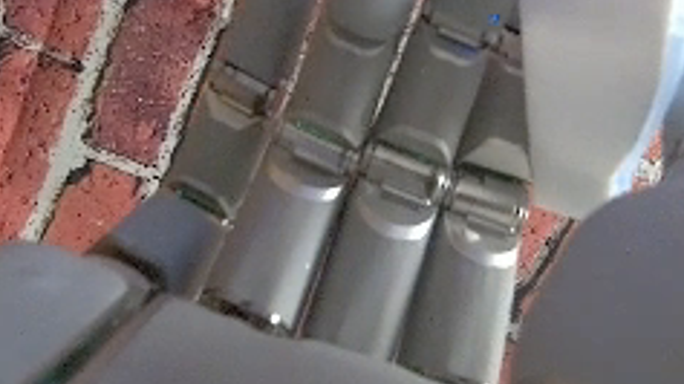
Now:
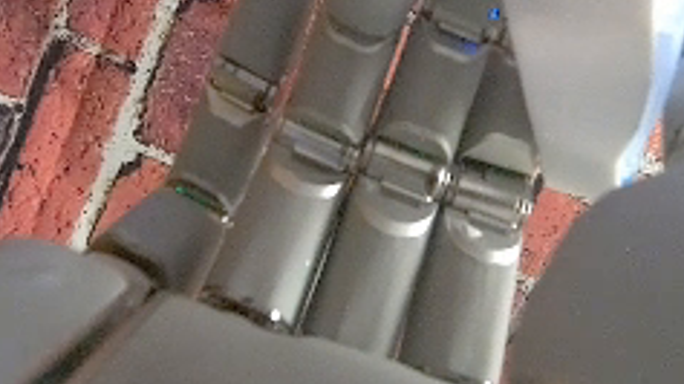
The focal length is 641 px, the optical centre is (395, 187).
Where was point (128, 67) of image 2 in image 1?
[74, 66]
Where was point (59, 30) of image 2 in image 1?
out of view
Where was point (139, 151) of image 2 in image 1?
[89, 156]
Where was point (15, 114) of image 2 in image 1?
out of view
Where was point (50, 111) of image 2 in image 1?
out of view
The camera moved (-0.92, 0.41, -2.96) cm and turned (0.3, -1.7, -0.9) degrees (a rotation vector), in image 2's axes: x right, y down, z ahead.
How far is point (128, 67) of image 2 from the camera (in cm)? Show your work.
In image 1: (74, 66)
Lens distortion: small, but non-square pixels can throw off triangulation
Depth by eye ≈ 50.9 cm
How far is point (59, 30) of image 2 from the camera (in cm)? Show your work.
In image 1: out of view, so can't triangulate
Depth by eye ≈ 48.6 cm
